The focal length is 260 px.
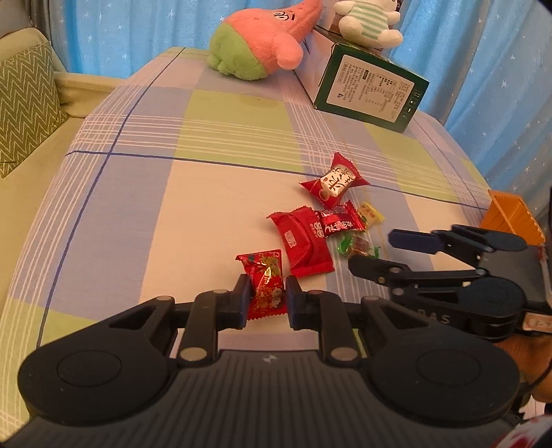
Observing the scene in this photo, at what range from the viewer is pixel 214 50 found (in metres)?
0.40

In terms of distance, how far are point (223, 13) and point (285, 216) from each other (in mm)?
710

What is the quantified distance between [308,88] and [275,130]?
0.557 feet

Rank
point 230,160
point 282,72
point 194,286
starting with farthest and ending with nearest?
point 282,72
point 230,160
point 194,286

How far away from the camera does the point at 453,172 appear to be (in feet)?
1.40

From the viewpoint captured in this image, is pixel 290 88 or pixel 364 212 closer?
pixel 364 212

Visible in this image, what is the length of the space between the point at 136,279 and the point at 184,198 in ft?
0.29

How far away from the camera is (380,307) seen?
8.7 cm

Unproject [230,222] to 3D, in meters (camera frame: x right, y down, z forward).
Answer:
(-0.034, 0.004, 0.226)

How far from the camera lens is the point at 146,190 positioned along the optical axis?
225 millimetres

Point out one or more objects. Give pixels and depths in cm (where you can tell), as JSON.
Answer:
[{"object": "orange tray", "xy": [511, 215]}, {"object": "green-wrapped candy", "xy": [359, 247], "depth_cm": 22.5}]

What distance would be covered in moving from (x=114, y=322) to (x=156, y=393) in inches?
1.52

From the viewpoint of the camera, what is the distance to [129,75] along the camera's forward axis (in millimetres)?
824

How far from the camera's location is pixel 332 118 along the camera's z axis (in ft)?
1.32

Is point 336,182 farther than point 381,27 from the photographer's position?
No

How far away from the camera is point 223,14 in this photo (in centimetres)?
57.6

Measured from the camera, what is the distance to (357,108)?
16.06 inches

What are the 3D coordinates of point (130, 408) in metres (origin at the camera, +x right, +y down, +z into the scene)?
(-0.029, 0.040, 0.037)
